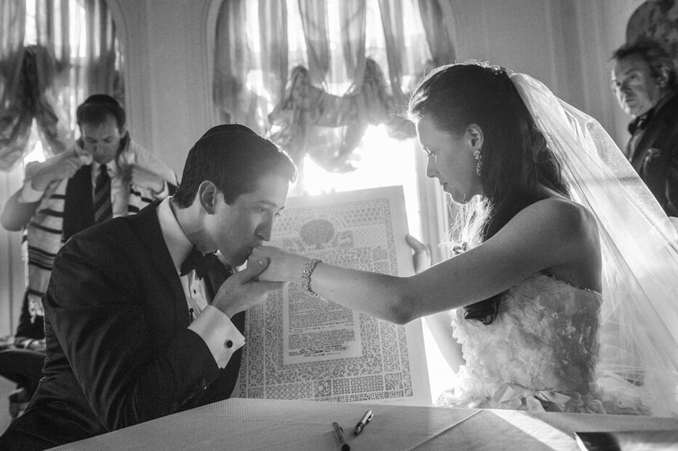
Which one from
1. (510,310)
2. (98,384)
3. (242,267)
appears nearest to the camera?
(98,384)

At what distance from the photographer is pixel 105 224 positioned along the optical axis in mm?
1630

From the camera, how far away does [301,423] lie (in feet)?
3.15

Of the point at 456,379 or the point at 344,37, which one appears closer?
the point at 456,379

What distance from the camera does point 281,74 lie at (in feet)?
16.3

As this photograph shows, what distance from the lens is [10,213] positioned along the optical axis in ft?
13.4

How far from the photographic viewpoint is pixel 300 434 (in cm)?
90

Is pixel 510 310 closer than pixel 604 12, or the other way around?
pixel 510 310

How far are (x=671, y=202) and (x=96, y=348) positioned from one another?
10.2 ft

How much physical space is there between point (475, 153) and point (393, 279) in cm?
45

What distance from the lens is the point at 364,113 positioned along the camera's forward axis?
4956 millimetres

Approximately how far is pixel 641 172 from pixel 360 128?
2.12 m

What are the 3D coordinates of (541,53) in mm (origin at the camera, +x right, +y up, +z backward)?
(1590, 1349, -4979)

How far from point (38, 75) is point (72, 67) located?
255mm

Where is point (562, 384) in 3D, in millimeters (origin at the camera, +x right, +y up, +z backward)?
(554, -395, -1577)

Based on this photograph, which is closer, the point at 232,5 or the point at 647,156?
the point at 647,156

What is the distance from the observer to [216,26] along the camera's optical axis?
5075 mm

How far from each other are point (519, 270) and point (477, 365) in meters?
0.32

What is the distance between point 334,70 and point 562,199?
3.64 metres

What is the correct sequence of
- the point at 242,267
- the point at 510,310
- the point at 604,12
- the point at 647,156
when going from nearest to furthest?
1. the point at 510,310
2. the point at 242,267
3. the point at 647,156
4. the point at 604,12

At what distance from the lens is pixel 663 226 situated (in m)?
1.85

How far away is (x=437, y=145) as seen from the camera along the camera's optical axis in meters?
1.75

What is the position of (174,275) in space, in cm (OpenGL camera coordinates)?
(-41, -13, -159)
